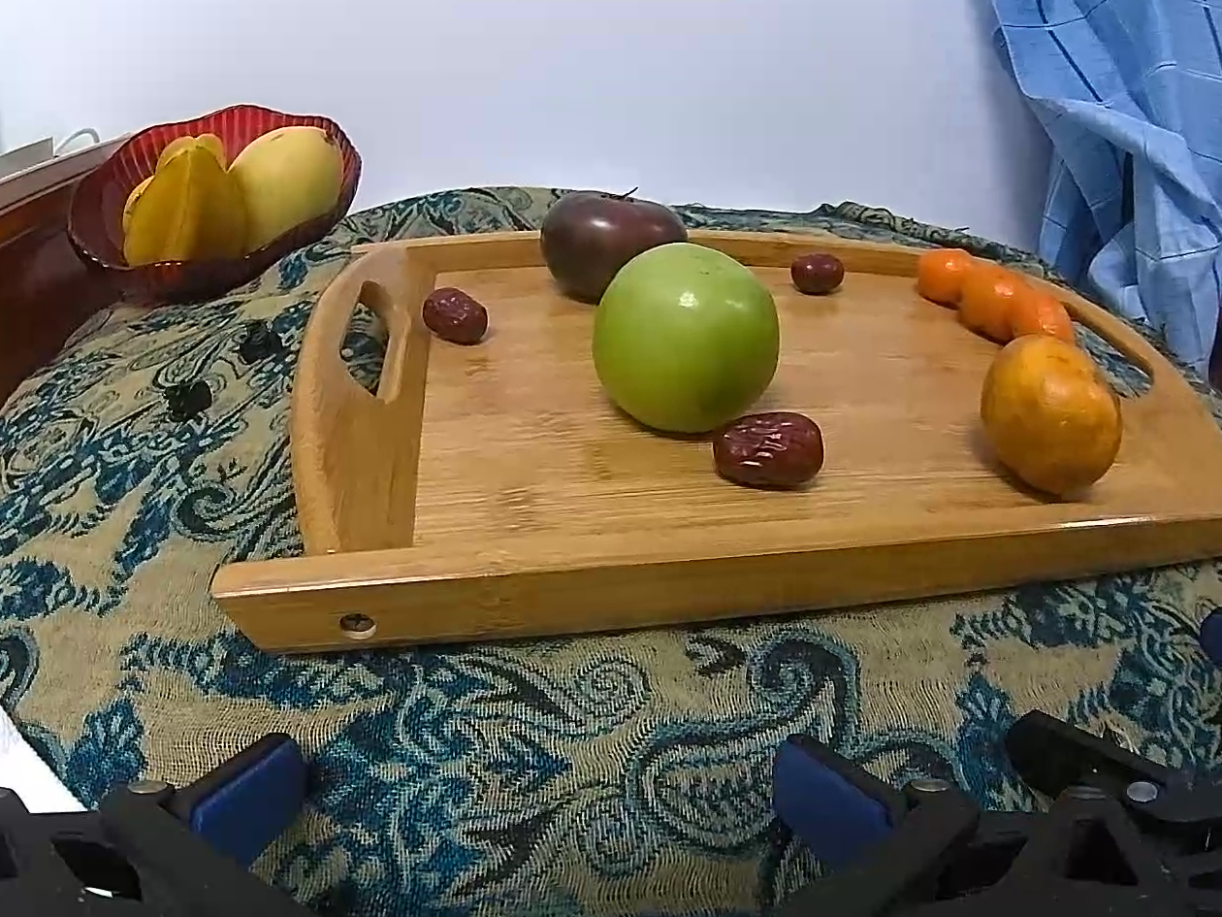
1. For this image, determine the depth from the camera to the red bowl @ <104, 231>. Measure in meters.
0.40 meters
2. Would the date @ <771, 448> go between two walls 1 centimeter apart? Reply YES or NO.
NO
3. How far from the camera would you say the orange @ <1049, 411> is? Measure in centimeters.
18 centimeters
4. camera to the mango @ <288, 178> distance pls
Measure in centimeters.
39 centimeters
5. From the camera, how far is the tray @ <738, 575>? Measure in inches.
6 inches
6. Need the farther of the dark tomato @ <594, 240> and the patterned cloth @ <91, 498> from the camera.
the dark tomato
